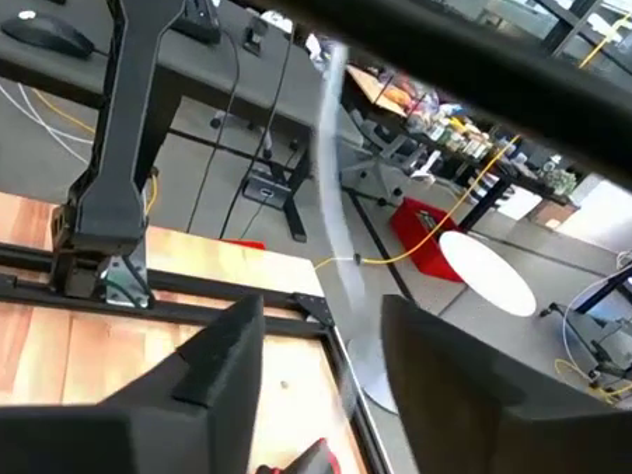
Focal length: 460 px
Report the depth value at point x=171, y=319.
Approx. 582 mm
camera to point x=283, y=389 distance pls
Approx. 604 mm
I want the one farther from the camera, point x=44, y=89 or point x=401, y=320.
Point x=44, y=89
